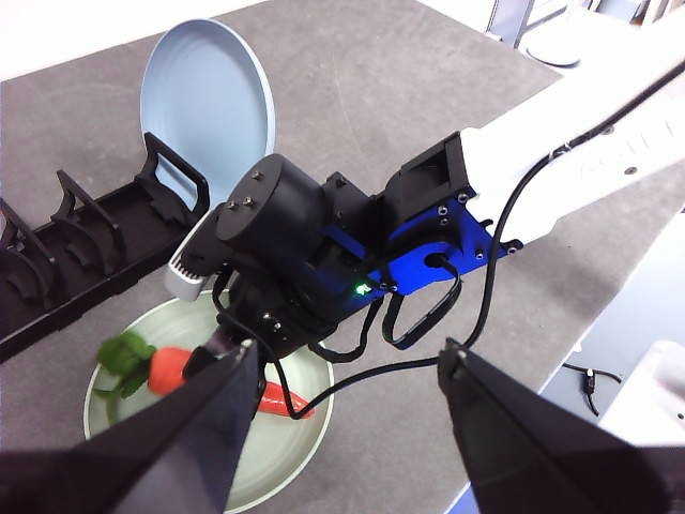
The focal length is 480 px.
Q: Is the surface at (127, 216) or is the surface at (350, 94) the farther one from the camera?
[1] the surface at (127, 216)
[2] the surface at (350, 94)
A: [2]
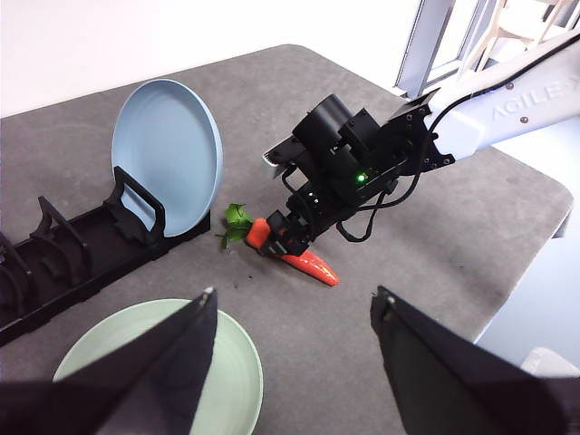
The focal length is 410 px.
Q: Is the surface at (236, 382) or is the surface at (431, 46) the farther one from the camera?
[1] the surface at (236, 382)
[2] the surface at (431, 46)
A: [2]
